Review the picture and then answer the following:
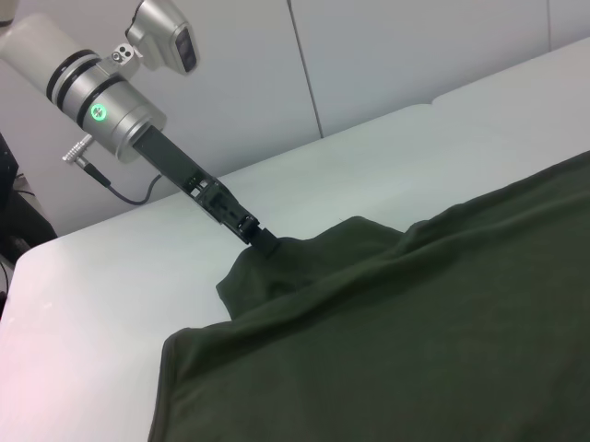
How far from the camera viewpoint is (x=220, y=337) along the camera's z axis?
43.6 centimetres

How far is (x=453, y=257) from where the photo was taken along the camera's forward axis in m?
0.46

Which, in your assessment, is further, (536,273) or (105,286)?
(105,286)

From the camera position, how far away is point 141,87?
72.9 cm

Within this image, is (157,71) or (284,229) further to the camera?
(157,71)

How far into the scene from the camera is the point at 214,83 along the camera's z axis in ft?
2.47

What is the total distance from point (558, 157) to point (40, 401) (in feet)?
1.73

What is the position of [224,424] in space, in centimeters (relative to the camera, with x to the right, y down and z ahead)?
(-5.0, 13.3, 36.9)

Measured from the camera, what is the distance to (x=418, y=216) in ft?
1.79

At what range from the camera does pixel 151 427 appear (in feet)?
1.25

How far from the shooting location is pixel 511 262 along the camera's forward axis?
440mm

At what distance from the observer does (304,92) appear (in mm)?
792

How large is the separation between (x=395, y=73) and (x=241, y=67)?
0.747ft

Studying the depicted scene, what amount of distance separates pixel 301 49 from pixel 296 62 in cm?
1.8

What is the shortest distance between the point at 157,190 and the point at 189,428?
0.47 meters

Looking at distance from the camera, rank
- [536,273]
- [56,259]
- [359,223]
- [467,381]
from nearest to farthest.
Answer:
1. [467,381]
2. [536,273]
3. [359,223]
4. [56,259]

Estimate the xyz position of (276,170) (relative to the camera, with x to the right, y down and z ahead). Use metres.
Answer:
(-0.032, -0.069, 0.742)

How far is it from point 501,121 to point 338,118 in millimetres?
235

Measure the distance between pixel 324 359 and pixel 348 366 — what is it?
2.0 cm

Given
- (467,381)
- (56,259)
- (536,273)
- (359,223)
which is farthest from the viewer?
(56,259)

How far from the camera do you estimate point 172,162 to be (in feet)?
1.57

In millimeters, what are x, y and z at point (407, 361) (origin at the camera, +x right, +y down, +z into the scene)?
(72, 93, 377)

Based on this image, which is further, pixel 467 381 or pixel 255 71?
pixel 255 71
